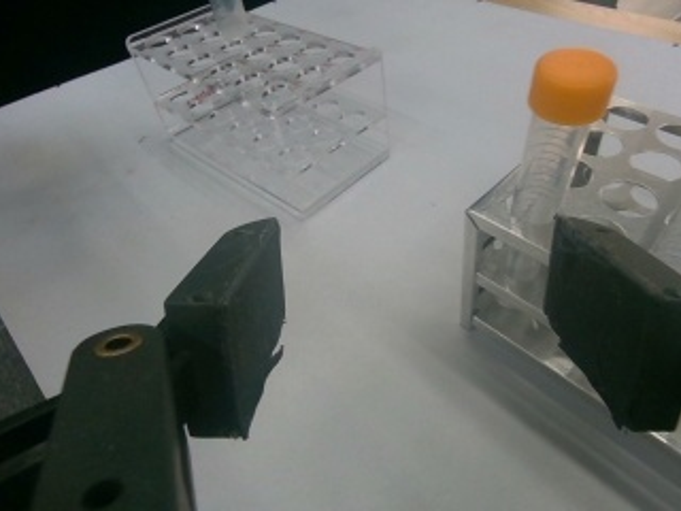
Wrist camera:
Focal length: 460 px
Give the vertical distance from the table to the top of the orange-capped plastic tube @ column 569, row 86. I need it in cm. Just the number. 12.7
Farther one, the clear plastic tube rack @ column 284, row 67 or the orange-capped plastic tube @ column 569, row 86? clear plastic tube rack
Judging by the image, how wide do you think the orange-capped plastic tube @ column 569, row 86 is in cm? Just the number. 2.0
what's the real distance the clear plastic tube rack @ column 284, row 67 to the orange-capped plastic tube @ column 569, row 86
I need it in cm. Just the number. 19.7
